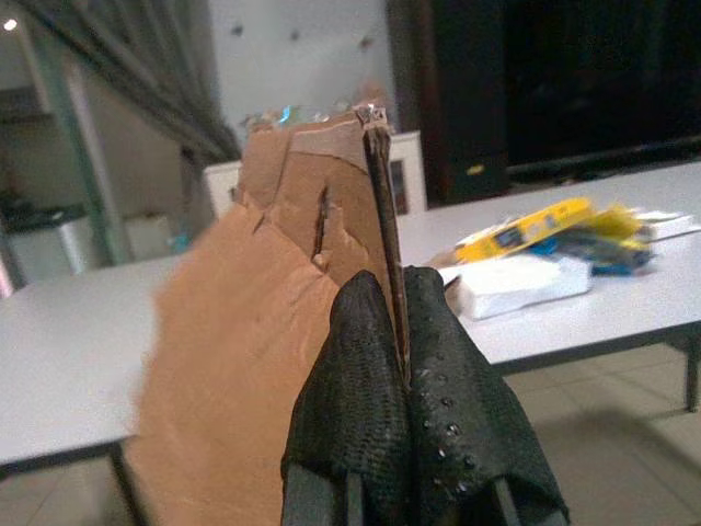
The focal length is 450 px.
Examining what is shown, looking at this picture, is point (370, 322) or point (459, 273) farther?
point (459, 273)

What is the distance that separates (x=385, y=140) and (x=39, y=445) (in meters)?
0.47

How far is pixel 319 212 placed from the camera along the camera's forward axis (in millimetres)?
153

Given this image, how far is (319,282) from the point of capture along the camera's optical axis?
5.87 inches

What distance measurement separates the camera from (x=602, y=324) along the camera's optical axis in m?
0.41

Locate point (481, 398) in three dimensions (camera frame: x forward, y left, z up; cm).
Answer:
(6.2, -1.8, -1.9)

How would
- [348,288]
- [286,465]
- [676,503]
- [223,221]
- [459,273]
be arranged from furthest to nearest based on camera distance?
[676,503], [459,273], [223,221], [348,288], [286,465]

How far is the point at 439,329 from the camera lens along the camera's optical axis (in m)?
0.07

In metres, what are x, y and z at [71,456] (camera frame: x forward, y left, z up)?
(0.376, 0.239, -0.165)

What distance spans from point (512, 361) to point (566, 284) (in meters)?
0.15

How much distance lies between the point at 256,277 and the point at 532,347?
0.30 metres

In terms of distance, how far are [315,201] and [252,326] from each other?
51 millimetres

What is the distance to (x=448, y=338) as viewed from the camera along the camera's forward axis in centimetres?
7.2

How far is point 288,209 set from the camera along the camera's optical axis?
0.582 feet

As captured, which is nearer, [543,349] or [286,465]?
[286,465]

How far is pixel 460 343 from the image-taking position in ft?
0.23

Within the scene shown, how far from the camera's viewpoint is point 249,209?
212 mm

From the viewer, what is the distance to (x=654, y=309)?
1.402 feet

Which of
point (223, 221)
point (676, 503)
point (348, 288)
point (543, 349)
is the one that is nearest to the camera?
point (348, 288)

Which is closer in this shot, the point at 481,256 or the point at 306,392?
the point at 306,392

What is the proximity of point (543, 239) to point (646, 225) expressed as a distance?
0.687 ft

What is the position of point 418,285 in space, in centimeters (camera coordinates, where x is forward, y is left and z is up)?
(8.6, -1.2, -0.5)
